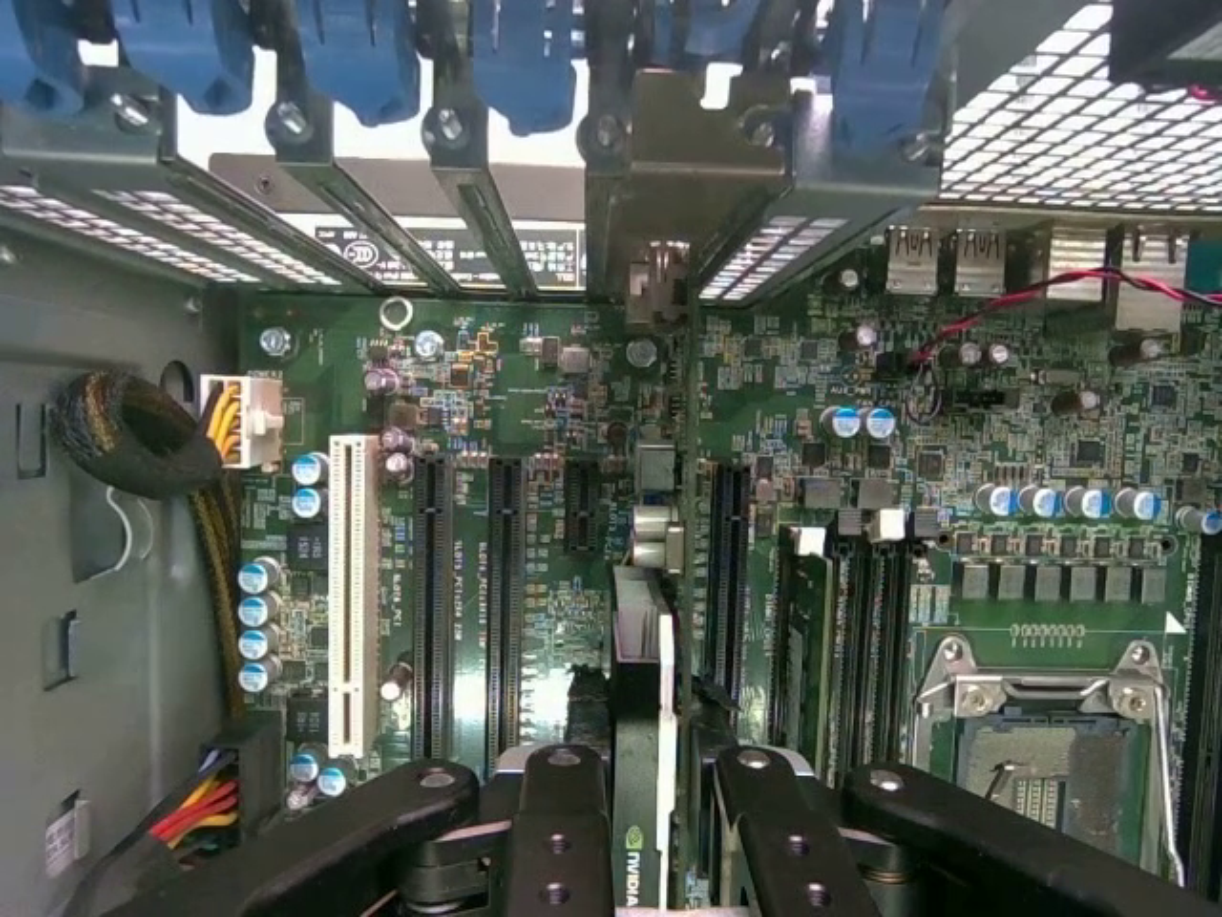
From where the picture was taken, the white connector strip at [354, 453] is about 19.6 cm away.
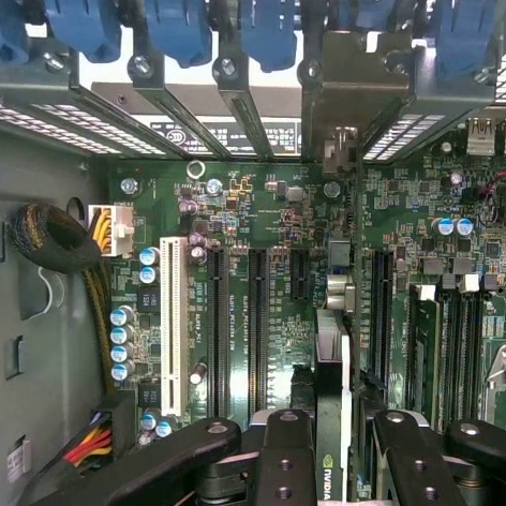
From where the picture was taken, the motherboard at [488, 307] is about 21.7 cm away.
